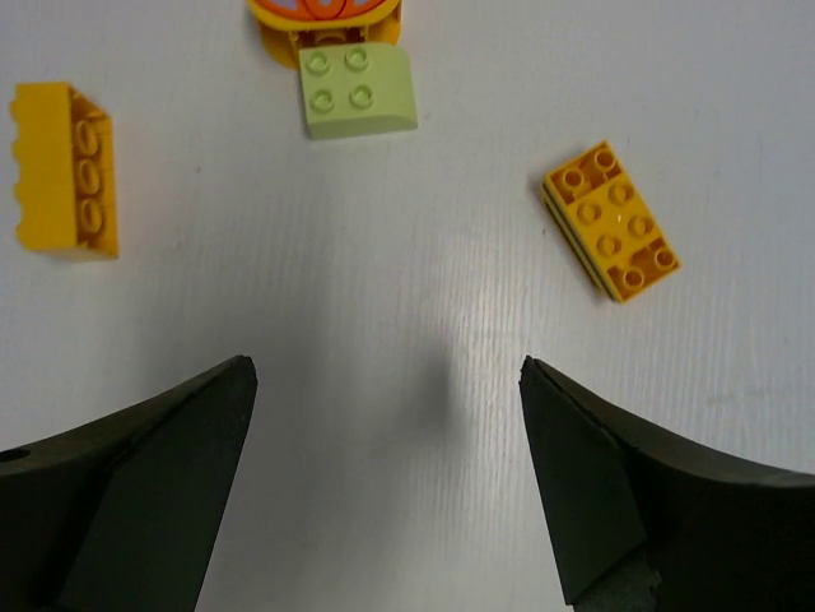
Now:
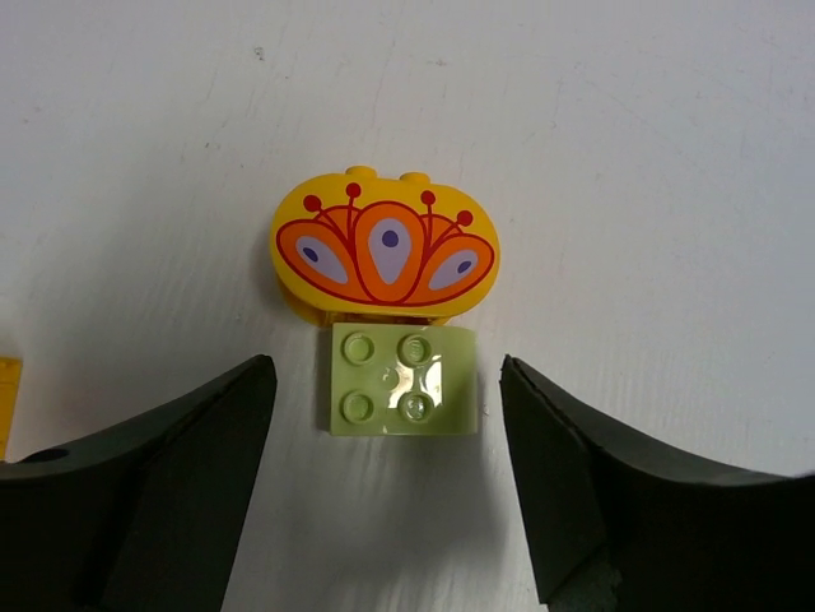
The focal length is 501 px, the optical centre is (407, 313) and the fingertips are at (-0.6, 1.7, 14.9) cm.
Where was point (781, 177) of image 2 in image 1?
out of view
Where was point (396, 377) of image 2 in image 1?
[345, 77]
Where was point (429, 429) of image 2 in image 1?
[373, 110]
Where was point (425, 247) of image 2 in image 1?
out of view
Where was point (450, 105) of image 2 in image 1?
out of view
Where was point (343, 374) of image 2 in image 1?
[310, 81]
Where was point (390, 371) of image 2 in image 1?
[341, 74]
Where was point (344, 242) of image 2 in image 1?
out of view
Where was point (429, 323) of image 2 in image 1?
[363, 35]
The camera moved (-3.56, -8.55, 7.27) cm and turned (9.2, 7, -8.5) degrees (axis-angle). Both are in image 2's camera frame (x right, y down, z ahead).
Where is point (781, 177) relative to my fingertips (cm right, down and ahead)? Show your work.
In image 1: out of view, so can't triangulate
Depth by eye ≈ 20.6 cm
Right of the camera ≈ 15.6 cm
Down from the camera ≈ -5.7 cm
From the fingertips = (right, down, depth) - fingertips = (15.6, -5.7, 20.6) - (-0.6, 1.7, 14.9) = (16.2, -7.4, 5.7) cm
Between the fingers? no
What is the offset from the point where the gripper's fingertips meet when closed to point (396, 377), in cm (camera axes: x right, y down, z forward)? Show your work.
In image 1: (345, 77)
Lens distortion: small
Without the rotation = (345, 77) rotated by (-9.2, -7, 8.5) degrees = (316, 155)
Parallax in y = 155 - 377 = -222 px
Pixels from centre = 155 - 313 = -158 px
Depth = (focal length * move down - pixels from centre * move ahead) / parallax = (501 * (-8.55) - (-158) * 7.27) / (-222) = (-4283.55 - (-1148.66)) / (-222) = -3134.89 / (-222) = 14.1 cm
Right of the camera = (x - centre x) * depth / focal length = (396 - 407) * 14.1 / 501 = -0.3 cm
Down from the camera = (y - centre y) * depth / focal length = (377 - 313) * 14.1 / 501 = 1.8 cm
From the fingertips = (right, down, depth) - fingertips = (-0.3, 1.8, 14.1) - (-0.6, 1.7, 14.9) = (0.3, 0.1, -0.8) cm
Between the fingers? yes
